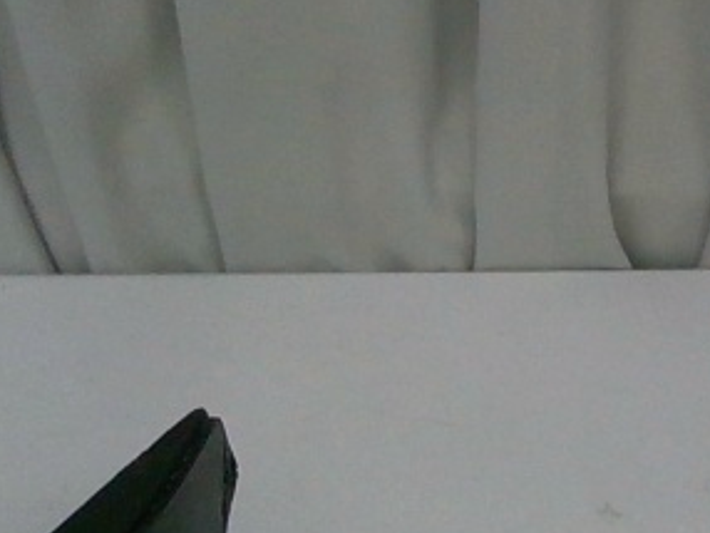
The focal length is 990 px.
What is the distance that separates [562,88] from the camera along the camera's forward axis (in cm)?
46.3

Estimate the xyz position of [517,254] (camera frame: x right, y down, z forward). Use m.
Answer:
(0.093, -0.007, 0.555)

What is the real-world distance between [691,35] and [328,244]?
0.759 feet

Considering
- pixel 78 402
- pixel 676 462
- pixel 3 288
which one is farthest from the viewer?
pixel 3 288

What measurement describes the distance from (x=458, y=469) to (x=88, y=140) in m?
0.26

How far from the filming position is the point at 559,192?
1.687 ft

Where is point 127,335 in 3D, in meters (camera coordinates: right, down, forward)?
(-0.118, 0.036, 0.554)

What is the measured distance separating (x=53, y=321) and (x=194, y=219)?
0.09m

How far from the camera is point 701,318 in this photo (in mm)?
514

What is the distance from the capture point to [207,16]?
46.6cm

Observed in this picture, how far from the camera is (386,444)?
0.47 meters

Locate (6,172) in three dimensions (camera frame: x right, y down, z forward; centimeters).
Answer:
(-18.6, -5.2, 56.4)

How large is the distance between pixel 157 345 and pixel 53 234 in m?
0.10

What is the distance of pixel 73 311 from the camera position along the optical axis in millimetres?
579

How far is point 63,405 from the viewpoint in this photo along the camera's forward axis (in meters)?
0.52

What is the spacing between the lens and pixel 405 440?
18.44 inches

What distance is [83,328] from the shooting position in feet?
1.85

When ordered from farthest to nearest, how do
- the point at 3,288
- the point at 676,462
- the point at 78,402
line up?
the point at 3,288, the point at 78,402, the point at 676,462

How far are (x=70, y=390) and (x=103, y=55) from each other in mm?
167

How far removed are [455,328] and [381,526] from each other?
5.32 inches

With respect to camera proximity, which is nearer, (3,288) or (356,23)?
(356,23)

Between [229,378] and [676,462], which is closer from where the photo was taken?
[676,462]
